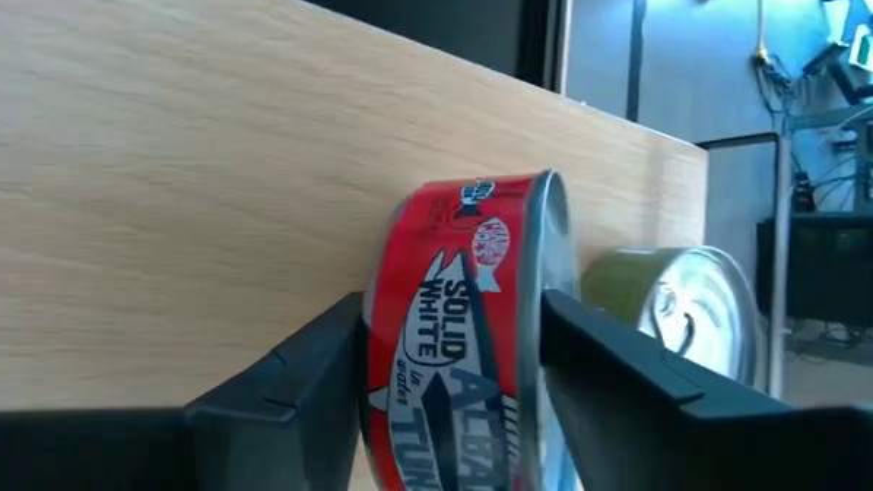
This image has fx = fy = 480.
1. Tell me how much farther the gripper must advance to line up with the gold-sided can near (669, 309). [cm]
about 5.3cm
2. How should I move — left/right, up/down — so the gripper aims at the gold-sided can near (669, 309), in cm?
right 8.2cm, down 3.1cm
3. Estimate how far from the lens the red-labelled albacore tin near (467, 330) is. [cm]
about 7.9cm
